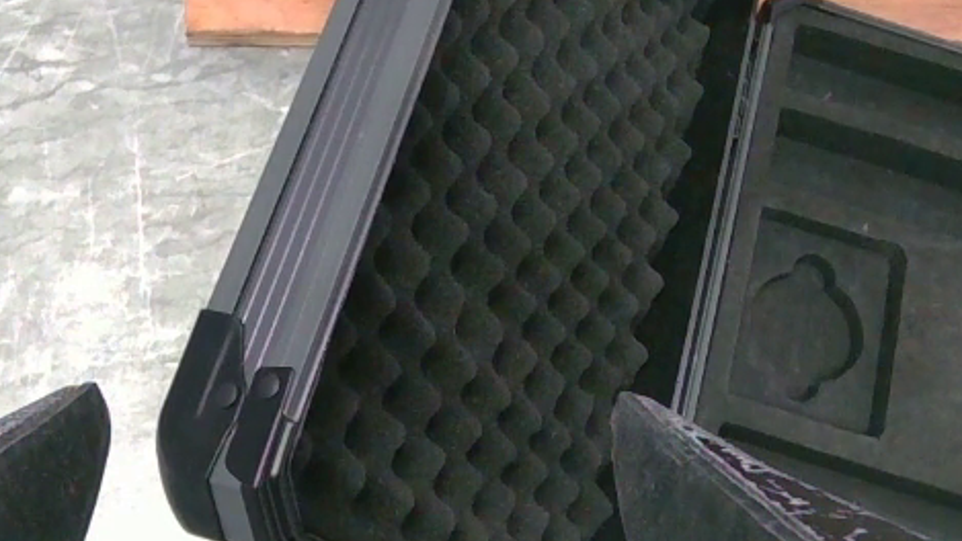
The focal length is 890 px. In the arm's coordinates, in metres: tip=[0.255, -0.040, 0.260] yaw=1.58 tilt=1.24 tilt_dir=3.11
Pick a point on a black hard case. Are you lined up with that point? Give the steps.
Black hard case: pixel (903, 322)
Going straight down, the gripper lands at: (334, 488)
Offset right in the image ~ 0.245 m
Offset up in the image ~ 0.091 m
Image right, in the arm's axes = (cos(yaw), sin(yaw)) = (cos(1.58), sin(1.58)) = (-0.009, 1.000)
Image up, in the arm's axes = (-sin(yaw), cos(yaw)) = (-1.000, -0.009)
Move = offset right * image right + offset up * image up = 0.245 * (-0.009, 1.000) + 0.091 * (-1.000, -0.009) = (-0.093, 0.244) m
Target = tip + move = (0.255, -0.040) + (-0.093, 0.244) = (0.162, 0.204) m
Length of the move = sqrt((-0.093)**2 + 0.244**2) = 0.261 m
Lined up (within 0.02 m)? 0.261 >= 0.02, so no
